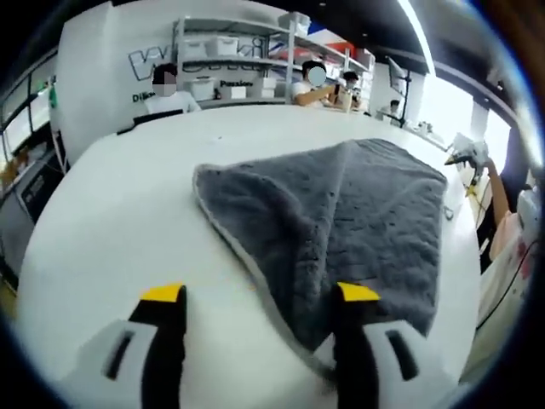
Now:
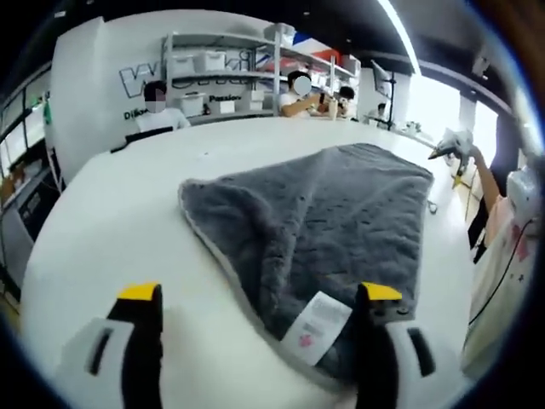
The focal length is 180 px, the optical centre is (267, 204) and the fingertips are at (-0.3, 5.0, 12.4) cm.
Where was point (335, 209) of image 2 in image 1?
[362, 207]
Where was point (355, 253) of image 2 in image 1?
[384, 257]
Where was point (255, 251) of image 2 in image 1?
[284, 251]
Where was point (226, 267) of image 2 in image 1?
[252, 269]
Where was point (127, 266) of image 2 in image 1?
[135, 259]
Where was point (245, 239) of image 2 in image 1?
[270, 236]
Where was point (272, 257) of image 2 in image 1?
[307, 260]
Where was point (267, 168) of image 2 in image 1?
[287, 157]
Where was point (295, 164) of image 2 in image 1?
[316, 155]
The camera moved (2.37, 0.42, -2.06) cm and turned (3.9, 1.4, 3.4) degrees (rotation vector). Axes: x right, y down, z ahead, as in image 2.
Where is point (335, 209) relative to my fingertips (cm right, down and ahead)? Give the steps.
Match in image 1: (362, 207)
Lens distortion: too large to triangulate
Estimated depth: about 22.3 cm
Right of the camera: about 9.0 cm
Down from the camera: about 0.6 cm
From the fingertips = (right, down, depth) - fingertips = (9.0, 0.6, 22.3) - (-0.3, 5.0, 12.4) = (9.3, -4.4, 9.9) cm
Is that point where the fingertips would close? no
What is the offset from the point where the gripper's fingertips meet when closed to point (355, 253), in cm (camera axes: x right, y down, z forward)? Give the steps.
Match in image 1: (384, 257)
Lens distortion: too large to triangulate
Estimated depth: about 16.3 cm
Right of the camera: about 9.0 cm
Down from the camera: about 5.0 cm
From the fingertips = (right, down, depth) - fingertips = (9.0, 5.0, 16.3) - (-0.3, 5.0, 12.4) = (9.3, 0.0, 3.9) cm
Is that point where the fingertips would close? no
